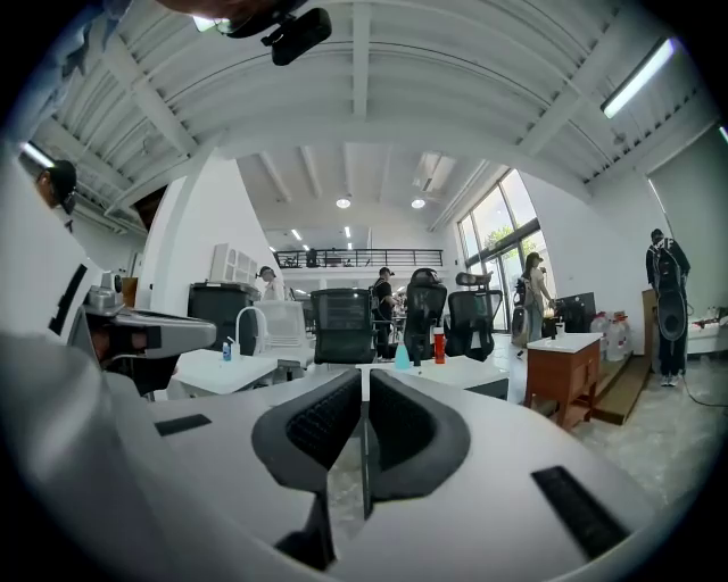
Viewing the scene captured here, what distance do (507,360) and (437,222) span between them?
5.502m

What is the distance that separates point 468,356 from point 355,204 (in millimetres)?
6968

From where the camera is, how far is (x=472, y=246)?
5.291m

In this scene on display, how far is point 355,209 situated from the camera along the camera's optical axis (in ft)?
22.533

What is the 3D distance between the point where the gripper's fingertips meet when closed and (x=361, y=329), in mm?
1290

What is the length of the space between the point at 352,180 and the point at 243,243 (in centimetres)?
464.7

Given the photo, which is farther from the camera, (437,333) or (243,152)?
(243,152)

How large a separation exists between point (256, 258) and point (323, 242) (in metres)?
3.707

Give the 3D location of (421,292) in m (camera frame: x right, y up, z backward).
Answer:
(0.465, -0.057, -1.387)

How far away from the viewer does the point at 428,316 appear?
144.0cm

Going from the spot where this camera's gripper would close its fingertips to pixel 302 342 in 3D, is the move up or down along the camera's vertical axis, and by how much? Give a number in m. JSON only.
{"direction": "down", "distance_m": 0.417}

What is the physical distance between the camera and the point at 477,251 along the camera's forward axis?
16.671 feet

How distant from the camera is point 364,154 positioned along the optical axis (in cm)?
483.2

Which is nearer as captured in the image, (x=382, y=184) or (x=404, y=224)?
(x=382, y=184)

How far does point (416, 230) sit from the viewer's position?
22.386 ft

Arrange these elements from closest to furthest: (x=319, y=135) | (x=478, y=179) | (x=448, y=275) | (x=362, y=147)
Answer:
1. (x=319, y=135)
2. (x=478, y=179)
3. (x=362, y=147)
4. (x=448, y=275)

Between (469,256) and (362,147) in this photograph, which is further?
(469,256)

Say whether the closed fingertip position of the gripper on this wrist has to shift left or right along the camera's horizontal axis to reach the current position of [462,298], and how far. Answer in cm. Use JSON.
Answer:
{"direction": "right", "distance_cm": 83.1}

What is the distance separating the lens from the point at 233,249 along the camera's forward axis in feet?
8.243

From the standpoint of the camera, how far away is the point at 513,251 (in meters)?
3.665

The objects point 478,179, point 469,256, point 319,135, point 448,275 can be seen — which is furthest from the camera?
point 448,275

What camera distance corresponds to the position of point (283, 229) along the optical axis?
22.068 ft

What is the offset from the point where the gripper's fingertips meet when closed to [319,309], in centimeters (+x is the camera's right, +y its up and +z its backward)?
(-37.1, -14.2, -126.4)

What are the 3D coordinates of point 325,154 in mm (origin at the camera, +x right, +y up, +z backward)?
(-1343, 4495, -4941)

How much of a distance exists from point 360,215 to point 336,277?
2.808 m

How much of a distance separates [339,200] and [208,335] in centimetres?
663.1

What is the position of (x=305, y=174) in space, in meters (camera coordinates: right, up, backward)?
(-2.279, 4.245, -5.686)
